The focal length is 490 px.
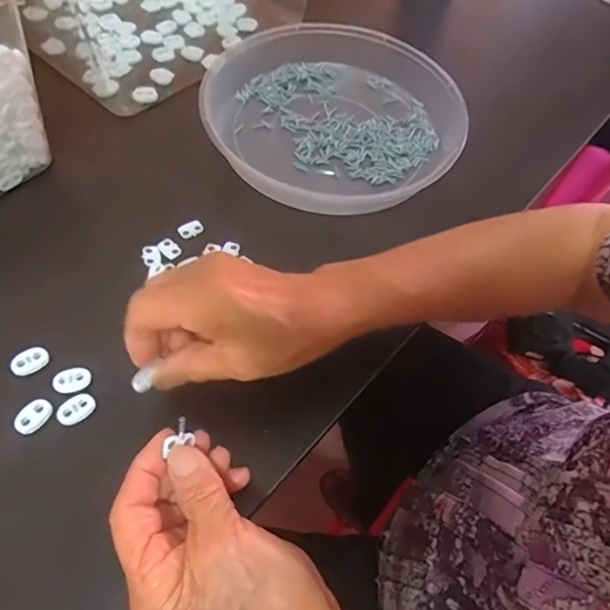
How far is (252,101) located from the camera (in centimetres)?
48.9

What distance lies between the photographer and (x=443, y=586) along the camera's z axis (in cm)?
32.4

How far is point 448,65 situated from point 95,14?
0.556 meters

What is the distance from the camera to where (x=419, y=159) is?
0.463 meters

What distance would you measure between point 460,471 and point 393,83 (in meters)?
0.383

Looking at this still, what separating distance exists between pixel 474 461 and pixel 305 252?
22.0 centimetres

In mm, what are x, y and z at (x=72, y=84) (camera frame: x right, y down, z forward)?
(-222, -211, 474)

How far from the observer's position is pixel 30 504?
1.230 feet

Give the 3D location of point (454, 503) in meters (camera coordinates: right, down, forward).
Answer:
(0.110, 0.146, 0.364)

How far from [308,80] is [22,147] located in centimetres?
28.1

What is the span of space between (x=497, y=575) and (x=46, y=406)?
0.299 meters

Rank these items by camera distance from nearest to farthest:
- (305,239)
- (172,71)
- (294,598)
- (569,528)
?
(294,598)
(569,528)
(305,239)
(172,71)

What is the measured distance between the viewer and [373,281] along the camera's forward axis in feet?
0.944

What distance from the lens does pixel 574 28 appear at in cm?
69.5

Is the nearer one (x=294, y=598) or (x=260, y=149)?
(x=294, y=598)

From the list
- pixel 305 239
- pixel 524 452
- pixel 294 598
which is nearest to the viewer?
pixel 294 598

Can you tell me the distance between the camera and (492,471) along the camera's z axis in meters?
0.362

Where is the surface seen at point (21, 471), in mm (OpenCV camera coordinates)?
(-218, 128, 380)

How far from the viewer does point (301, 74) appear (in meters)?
0.515

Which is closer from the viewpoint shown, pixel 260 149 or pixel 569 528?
pixel 569 528

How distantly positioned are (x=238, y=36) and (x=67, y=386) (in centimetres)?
41.4

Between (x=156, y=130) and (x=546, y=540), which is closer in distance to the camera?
(x=546, y=540)

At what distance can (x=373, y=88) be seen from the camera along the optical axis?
0.517 meters
